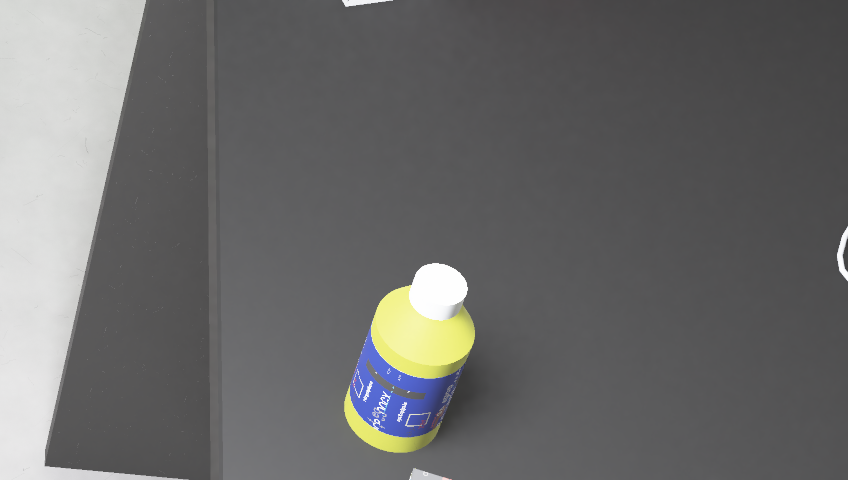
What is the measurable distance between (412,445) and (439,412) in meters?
0.028

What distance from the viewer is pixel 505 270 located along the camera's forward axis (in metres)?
1.626

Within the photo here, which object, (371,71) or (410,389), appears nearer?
(410,389)

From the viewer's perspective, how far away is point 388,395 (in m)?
1.476

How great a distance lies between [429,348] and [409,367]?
0.054ft

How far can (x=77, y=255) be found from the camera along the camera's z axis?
263.5 centimetres

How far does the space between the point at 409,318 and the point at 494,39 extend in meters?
0.367

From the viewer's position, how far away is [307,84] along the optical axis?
66.63 inches

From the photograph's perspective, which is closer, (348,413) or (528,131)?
(348,413)

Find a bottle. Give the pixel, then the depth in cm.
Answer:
[411, 362], 145.1 cm

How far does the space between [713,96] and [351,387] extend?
404 mm

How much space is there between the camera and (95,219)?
267.2 centimetres

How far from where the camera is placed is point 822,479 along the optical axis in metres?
1.576

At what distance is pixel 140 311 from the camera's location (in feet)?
7.527

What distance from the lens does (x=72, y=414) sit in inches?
94.43

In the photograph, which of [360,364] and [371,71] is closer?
[360,364]

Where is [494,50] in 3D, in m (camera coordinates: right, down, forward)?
(0.047, -0.127, 1.757)

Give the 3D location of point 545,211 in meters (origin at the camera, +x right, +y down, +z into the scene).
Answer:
(0.077, -0.018, 1.668)
